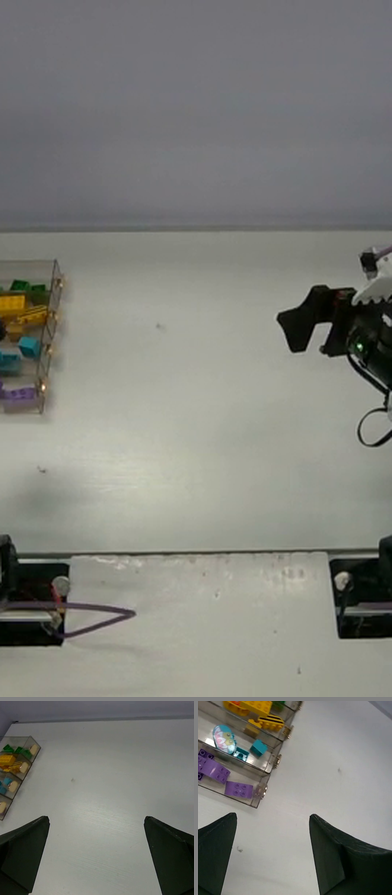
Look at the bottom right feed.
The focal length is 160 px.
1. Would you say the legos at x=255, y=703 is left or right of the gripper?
left
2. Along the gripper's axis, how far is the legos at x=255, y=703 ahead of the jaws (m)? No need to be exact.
0.29
